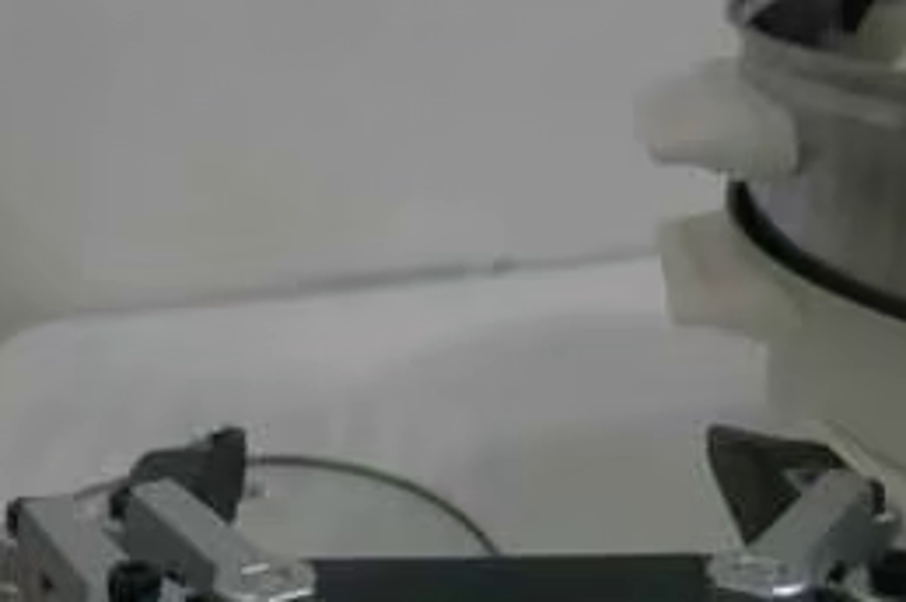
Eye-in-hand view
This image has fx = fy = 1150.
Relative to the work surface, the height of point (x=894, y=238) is 175 millimeters.
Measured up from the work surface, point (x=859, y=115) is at 209 millimeters.
